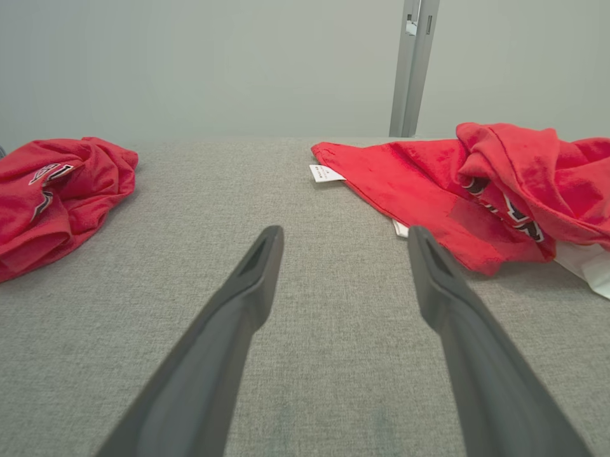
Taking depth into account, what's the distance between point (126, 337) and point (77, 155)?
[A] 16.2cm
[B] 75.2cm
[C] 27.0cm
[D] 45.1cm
A
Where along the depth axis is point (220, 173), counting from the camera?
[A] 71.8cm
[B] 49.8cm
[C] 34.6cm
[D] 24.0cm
C
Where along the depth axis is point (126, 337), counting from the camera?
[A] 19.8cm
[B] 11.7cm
A
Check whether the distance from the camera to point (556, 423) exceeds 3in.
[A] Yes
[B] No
B
